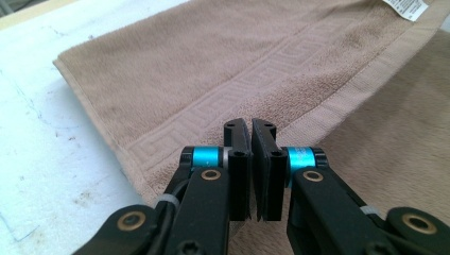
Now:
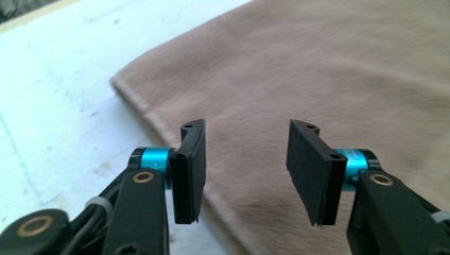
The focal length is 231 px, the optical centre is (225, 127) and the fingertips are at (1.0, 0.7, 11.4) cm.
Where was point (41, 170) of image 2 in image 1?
[14, 203]
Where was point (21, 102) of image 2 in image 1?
out of view
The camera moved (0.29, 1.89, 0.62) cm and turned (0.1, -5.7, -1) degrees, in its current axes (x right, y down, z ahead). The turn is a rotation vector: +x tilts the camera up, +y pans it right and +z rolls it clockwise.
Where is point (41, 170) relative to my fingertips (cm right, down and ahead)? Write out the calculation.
Same point in image 1: (14, 203)
Lens distortion: small
With the camera's turn undone = (14, 203) rotated by (-0.1, 5.7, 1) degrees = (52, 194)
Shift in y = 194 − 170 = 24 px
Pixels from centre = 194 − 127 = 67 px
Depth = (focal length × move down − pixels from centre × move ahead) / shift = (231 × 1.89 − 67 × 0.62) / 24 = (436.59 − 41.54) / 24 = 395.05 / 24 = 16.5 cm
Right of the camera = (x − centre x) × depth / focal length = (41 − 225) × 16.5 / 231 = -13.1 cm
Down from the camera = (y − centre y) × depth / focal length = (170 − 127) × 16.5 / 231 = 3.1 cm
Offset = (right, down, depth) − fingertips = (-13.1, 3.1, 16.5) − (1.0, 0.7, 11.4) = (-14.1, 2.4, 5.1) cm
Between the fingers? no
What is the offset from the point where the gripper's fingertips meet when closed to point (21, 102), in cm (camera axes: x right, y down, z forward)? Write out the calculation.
Same point in image 1: out of view, so can't triangulate
Depth by eye ≈ 20.7 cm
Right of the camera = (x − centre x) × depth / focal length = (21 − 225) × 20.7 / 231 = -18.3 cm
Down from the camera = (y − centre y) × depth / focal length = (102 − 127) × 20.7 / 231 = -2.2 cm
Offset = (right, down, depth) − fingertips = (-18.3, -2.2, 20.7) − (1.0, 0.7, 11.4) = (-19.3, -2.9, 9.3) cm
Between the fingers? no
